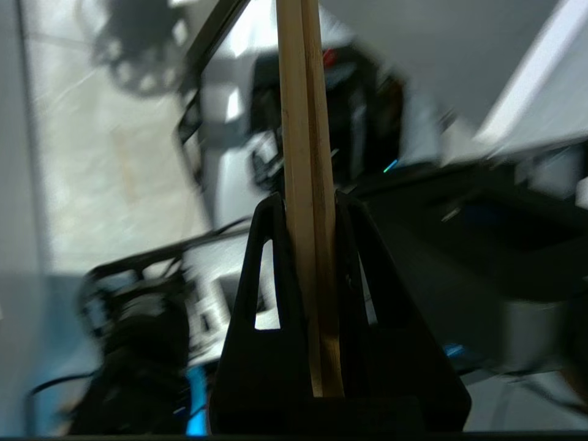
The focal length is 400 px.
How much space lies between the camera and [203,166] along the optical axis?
0.799 m

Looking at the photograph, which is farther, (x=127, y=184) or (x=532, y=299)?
(x=127, y=184)

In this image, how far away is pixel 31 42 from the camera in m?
0.762

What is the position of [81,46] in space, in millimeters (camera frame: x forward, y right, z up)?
(793, -434, 356)

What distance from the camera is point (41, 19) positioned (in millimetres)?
741

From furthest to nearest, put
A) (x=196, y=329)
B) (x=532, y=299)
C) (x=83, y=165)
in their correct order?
(x=83, y=165) → (x=196, y=329) → (x=532, y=299)

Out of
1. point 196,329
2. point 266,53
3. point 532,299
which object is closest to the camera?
point 532,299

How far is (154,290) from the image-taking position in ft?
1.396

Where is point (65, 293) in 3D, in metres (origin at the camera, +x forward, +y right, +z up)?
(1.178, -0.702, -0.224)

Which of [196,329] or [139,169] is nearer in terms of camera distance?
[196,329]

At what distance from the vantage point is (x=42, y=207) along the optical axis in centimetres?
98.5

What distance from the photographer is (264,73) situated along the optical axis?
0.688 metres

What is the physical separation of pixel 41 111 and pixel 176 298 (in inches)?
26.77

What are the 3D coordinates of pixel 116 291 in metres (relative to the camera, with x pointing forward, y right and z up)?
(0.424, -0.195, -0.077)

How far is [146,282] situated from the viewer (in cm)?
43.1

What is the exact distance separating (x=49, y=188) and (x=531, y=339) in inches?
41.14

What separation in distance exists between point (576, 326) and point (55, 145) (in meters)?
1.004

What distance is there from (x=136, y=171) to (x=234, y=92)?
44.1cm

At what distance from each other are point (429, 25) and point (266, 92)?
50.6 cm

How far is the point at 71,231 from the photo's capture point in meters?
1.051

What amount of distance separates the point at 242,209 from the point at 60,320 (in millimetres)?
823

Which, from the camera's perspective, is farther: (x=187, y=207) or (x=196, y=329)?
(x=187, y=207)

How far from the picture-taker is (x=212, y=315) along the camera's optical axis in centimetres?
45.2
